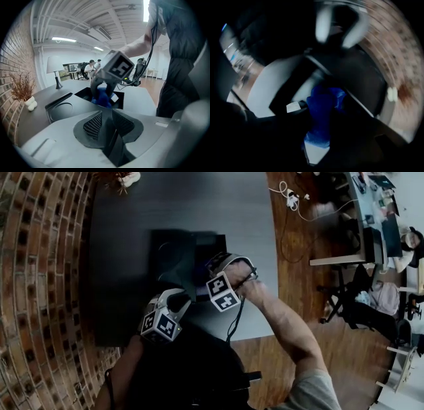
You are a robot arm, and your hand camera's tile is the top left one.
**Which sits closer to the camera, the spot at pixel (144, 107) or the spot at pixel (87, 55), in this frame? Use a full sentence.**
Of the two, the spot at pixel (144, 107) and the spot at pixel (87, 55), the one nearest the camera is the spot at pixel (144, 107).

**Could you estimate how far the spot at pixel (95, 120) is from the camera? Measure in mm. Use a full sentence.**
The spot at pixel (95, 120) is at a depth of 78 millimetres.

**Find the distance between the spot at pixel (65, 95) and the spot at pixel (95, 120). Measure in mm. Use a full sentence.**
Measured point to point, the spot at pixel (65, 95) and the spot at pixel (95, 120) are 215 millimetres apart.

**Distance of the spot at pixel (69, 85) from the lens? Measure in mm. Use a full sentence.**
Relative to the camera, the spot at pixel (69, 85) sits at a depth of 541 millimetres.

**Let me know the depth of the spot at pixel (67, 55). Measure in mm. Use a full sentence.**
From the viewpoint of this photo, the spot at pixel (67, 55) is 2635 millimetres away.

